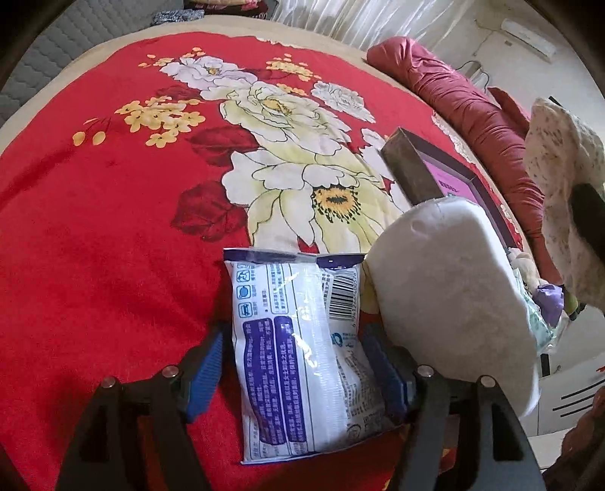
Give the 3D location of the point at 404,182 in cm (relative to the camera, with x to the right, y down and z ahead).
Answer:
(10.6, -8.4, 21.1)

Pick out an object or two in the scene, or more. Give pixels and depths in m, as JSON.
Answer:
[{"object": "wipes pack", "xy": [303, 359], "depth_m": 0.084}]

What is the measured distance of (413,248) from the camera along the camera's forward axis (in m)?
0.106

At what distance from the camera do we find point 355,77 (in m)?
0.387

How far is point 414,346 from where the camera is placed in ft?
0.324

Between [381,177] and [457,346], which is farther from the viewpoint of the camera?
[381,177]

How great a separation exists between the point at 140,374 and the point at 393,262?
0.450 ft

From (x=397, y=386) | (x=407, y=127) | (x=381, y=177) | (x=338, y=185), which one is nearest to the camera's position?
(x=397, y=386)

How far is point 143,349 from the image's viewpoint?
0.269 feet

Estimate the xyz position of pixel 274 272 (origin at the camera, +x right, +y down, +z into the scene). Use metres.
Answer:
(-0.011, 0.004, 0.099)

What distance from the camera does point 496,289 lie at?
0.253 ft

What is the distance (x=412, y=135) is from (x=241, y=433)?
322 mm

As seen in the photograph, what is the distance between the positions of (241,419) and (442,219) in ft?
0.439

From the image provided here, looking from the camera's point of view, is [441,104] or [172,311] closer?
[172,311]

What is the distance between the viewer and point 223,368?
0.093 metres

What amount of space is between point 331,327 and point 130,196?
13.5cm

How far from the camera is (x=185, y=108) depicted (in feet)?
0.526

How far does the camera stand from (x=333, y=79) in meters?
0.331
